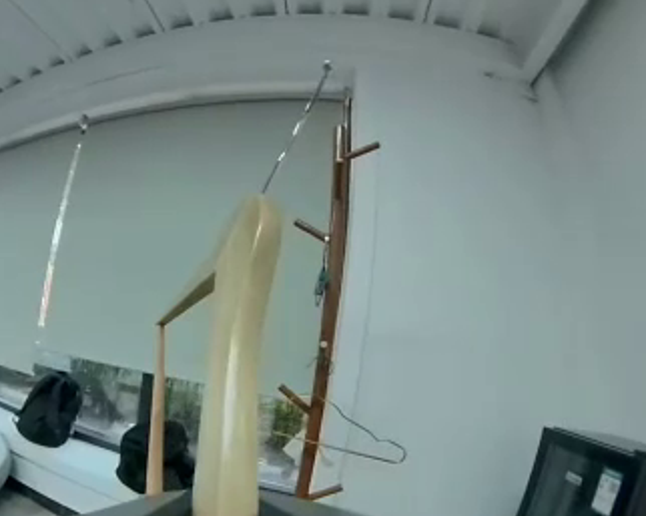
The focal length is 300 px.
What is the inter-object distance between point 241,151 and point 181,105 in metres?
0.56

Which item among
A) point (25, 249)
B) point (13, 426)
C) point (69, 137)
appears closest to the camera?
point (13, 426)

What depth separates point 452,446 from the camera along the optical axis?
3.711 ft

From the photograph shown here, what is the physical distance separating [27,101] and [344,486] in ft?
10.39

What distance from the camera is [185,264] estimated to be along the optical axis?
4.851 ft

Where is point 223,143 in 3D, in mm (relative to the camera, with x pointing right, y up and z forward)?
(-520, 668, 1689)

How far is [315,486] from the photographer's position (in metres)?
1.07

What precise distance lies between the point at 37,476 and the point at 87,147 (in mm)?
2207

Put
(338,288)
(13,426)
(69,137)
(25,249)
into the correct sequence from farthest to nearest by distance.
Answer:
(69,137), (25,249), (13,426), (338,288)

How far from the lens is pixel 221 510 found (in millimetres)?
64

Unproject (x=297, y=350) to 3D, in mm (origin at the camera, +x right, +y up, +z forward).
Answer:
(-104, -424, 1387)

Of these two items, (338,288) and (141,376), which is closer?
(338,288)

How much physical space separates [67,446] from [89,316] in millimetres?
838

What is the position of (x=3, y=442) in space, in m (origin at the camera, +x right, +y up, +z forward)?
(-1.753, -0.958, 0.843)

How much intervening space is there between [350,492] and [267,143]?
5.757 ft

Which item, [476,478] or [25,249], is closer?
[476,478]

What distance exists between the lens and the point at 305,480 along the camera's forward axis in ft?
1.95

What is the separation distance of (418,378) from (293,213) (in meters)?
0.95

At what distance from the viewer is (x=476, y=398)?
119.3 cm

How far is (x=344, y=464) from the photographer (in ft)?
3.54

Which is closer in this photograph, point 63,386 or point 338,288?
point 338,288

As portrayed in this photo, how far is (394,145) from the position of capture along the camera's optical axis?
4.863 ft

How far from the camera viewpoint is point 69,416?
3.753ft
